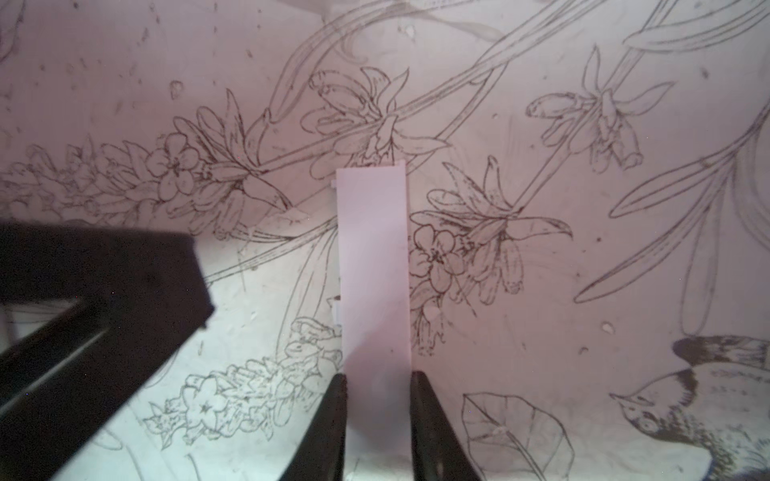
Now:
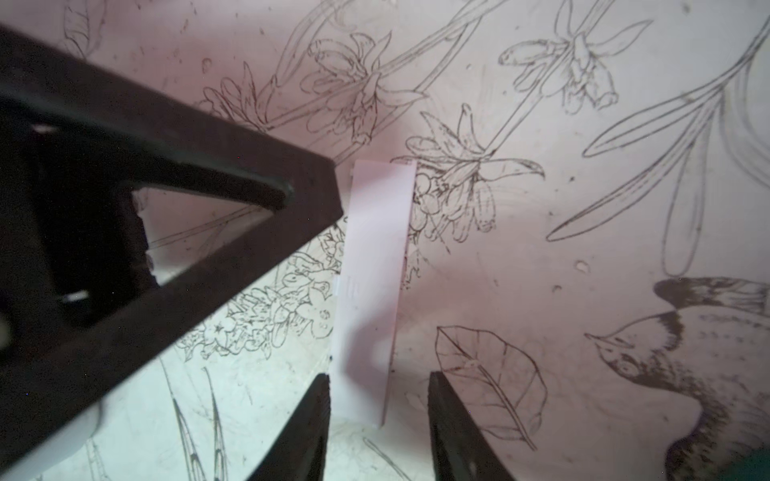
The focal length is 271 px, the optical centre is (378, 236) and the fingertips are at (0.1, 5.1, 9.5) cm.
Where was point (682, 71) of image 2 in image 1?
[702, 135]
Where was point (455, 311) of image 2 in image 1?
[482, 377]
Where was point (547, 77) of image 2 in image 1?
[575, 133]
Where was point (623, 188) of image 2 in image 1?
[646, 249]
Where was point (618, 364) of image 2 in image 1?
[640, 421]
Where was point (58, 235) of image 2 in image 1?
out of view
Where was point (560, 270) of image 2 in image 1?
[587, 331]
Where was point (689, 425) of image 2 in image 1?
[700, 474]
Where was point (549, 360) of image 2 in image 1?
[576, 421]
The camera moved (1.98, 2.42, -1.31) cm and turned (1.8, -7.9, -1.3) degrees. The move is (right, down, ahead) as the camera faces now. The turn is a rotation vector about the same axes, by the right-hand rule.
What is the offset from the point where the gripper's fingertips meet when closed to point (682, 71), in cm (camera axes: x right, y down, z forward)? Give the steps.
Match in image 1: (702, 135)
Lens distortion: small
With the camera's turn undone = (702, 135) rotated by (-1.8, 7.9, 1.3) degrees = (809, 134)
Parallax in x = 809 - 682 = 127 px
Pixels from centre = 809 - 378 = 431 px
Depth = (focal length * move right - pixels from centre * move ahead) / parallax = (271 * 1.98 - 431 * (-1.31)) / 127 = (536.58 - (-564.61)) / 127 = 1101.19 / 127 = 8.7 cm
Right of the camera ≈ 9.8 cm
Down from the camera ≈ -4.9 cm
Offset = (right, down, depth) - fingertips = (9.8, -4.9, 8.7) - (0.1, 5.1, 9.5) = (9.7, -10.0, -0.8) cm
Between the fingers? no
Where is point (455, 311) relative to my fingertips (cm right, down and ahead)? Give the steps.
Match in image 1: (482, 377)
Lens distortion: small
With the camera's turn undone = (482, 377) rotated by (-1.8, 7.9, 1.3) degrees = (526, 401)
Parallax in y = 401 - 311 = 90 px
Pixels from centre = 401 - 236 = 165 px
Depth = (focal length * move down - pixels from centre * move ahead) / parallax = (271 * 2.42 - 165 * (-1.31)) / 90 = (655.82 - (-216.15)) / 90 = 871.97 / 90 = 9.7 cm
Right of the camera ≈ 2.8 cm
Down from the camera ≈ 2.5 cm
Offset = (right, down, depth) - fingertips = (2.8, 2.5, 9.7) - (0.1, 5.1, 9.5) = (2.7, -2.6, 0.2) cm
Between the fingers? no
